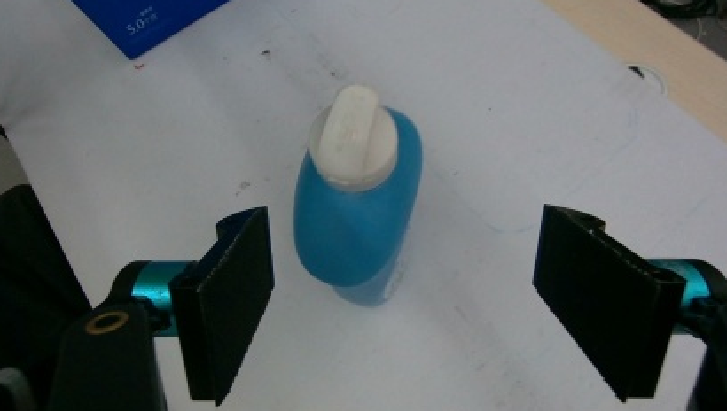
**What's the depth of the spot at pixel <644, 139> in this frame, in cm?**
33.0 centimeters

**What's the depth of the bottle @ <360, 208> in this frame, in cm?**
15.2 centimeters

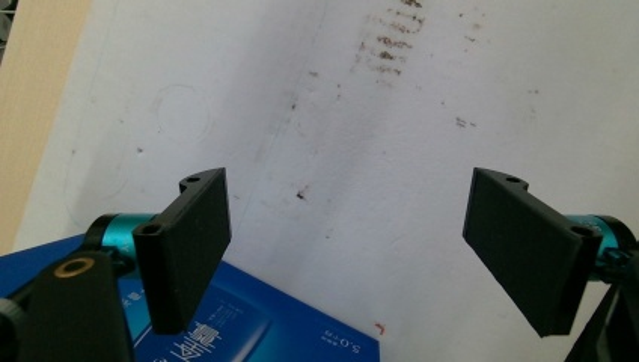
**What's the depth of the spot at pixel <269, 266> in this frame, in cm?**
29.2 centimeters

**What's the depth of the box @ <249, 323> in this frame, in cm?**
23.7 centimeters

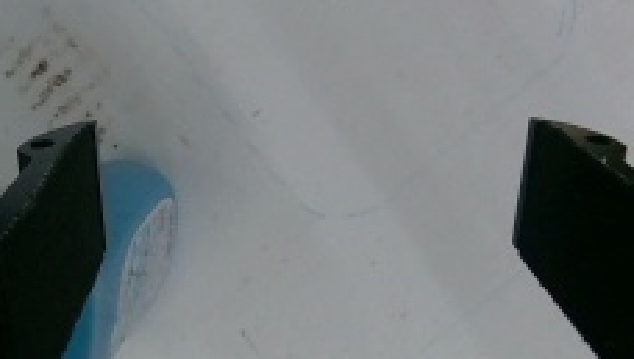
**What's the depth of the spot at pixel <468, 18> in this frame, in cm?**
31.1 centimeters

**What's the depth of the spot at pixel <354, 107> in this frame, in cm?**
31.0 centimeters

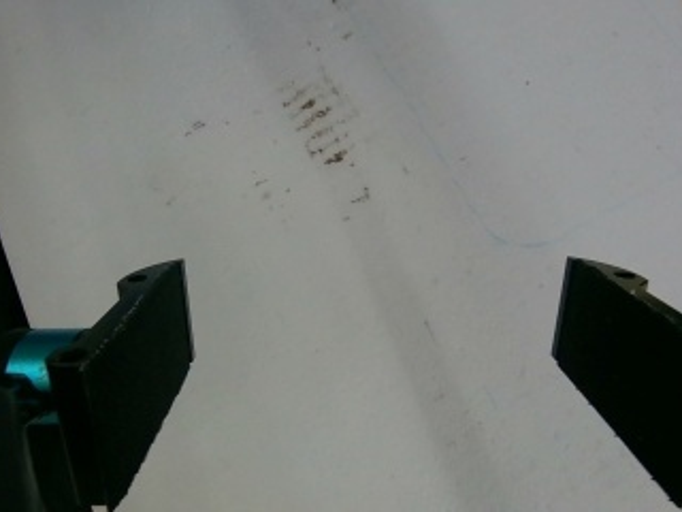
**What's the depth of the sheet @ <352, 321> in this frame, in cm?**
29.6 centimeters

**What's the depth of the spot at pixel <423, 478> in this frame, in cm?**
27.6 centimeters

